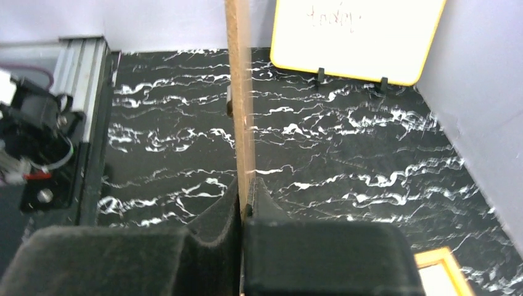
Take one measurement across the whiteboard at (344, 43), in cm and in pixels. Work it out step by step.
Actual size ≈ 35.2 cm
Edges: (271, 43), (431, 43)
Size in the image = 431 - 271 = 160 px
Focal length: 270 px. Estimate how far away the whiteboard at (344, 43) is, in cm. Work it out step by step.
Distance = focal length * actual size / size in the image = 270 * 35.2 / 160 = 59.4 cm
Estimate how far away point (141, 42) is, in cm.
63.9
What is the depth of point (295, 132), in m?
0.547
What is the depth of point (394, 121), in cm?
59.2
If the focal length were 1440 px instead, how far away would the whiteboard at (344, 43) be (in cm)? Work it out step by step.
Distance = focal length * actual size / size in the image = 1440 * 35.2 / 160 = 316.8 cm
